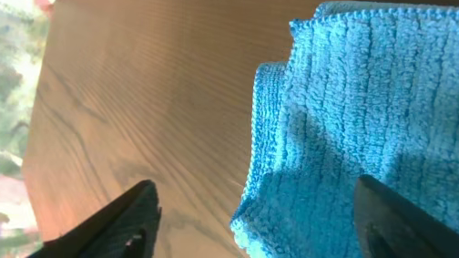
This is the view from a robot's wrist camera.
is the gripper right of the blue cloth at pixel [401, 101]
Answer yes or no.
no

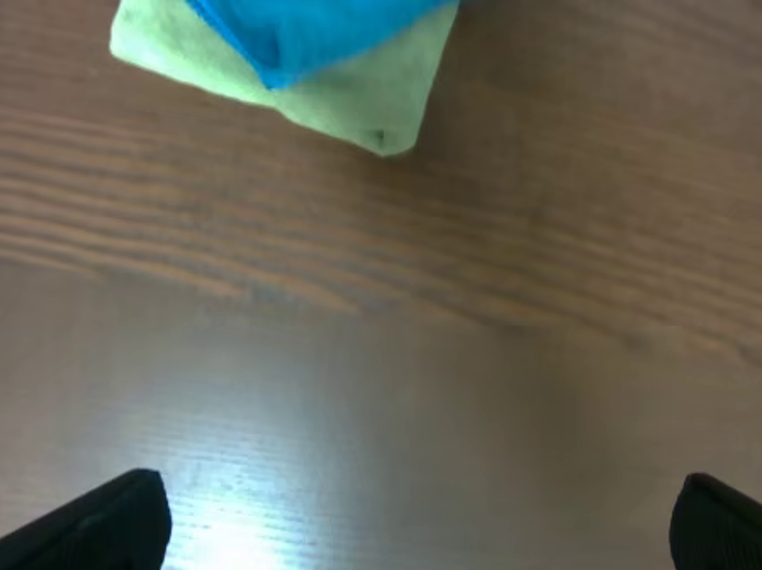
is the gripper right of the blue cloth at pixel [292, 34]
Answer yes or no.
yes

